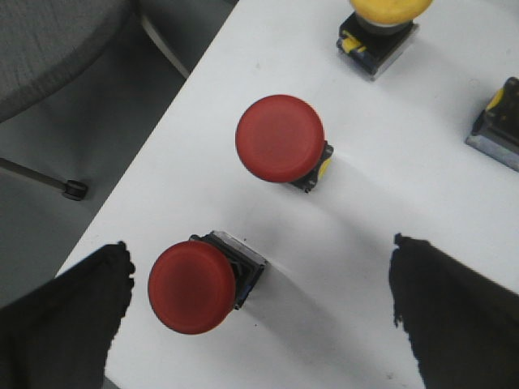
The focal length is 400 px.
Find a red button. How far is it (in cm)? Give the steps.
Pixel: (191, 284)
Edge pixels: (191, 241), (191, 334)
Span in the image = 334 - 241 = 93 px
Real span ≈ 3.8 cm
Distance = focal length × real span / span in the image = 400 × 3.8 / 93 = 16.3 cm
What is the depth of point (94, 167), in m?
1.09
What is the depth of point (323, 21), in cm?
24.8
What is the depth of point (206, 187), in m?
0.25
